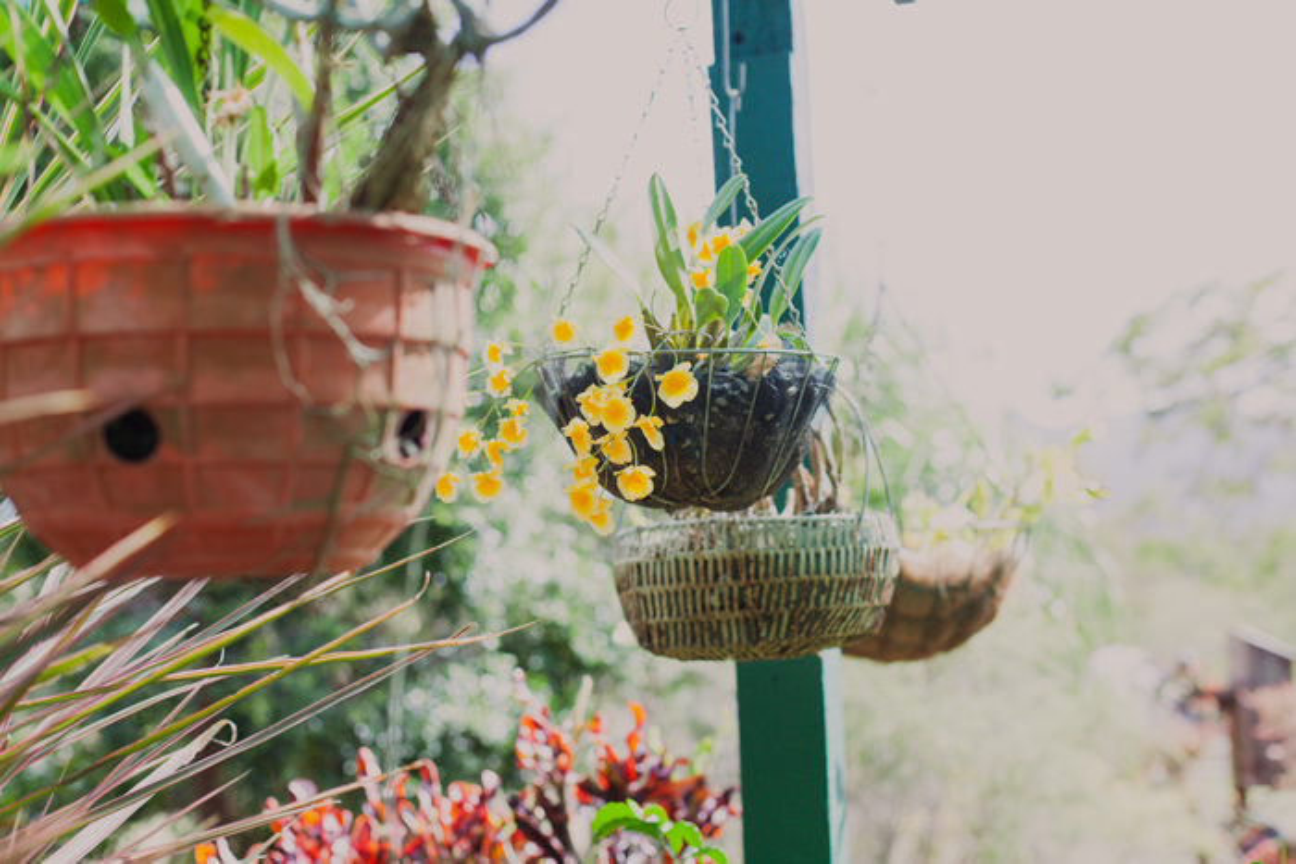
Tell me the depth offset from pixel [187, 58] to the orchid plant at pixel [650, 348]. In metres, please. Reply in plain English.
Looks like 0.48 m.
Tell me the depth offset from the hanging pot at pixel [713, 422] to pixel [750, 141]. In metres, please. Reply in plain English.
Looks like 0.53 m.
Tell me the depth offset from pixel [117, 289] to the wicker basket at pixel [754, 583]. In metres, please. Reply in plain English.
Looks like 0.62 m.
need distance the orchid plant at pixel [650, 348] to the hanging pot at pixel [713, 422]
In metres, please. Reply in plain English.
About 0.16 m.
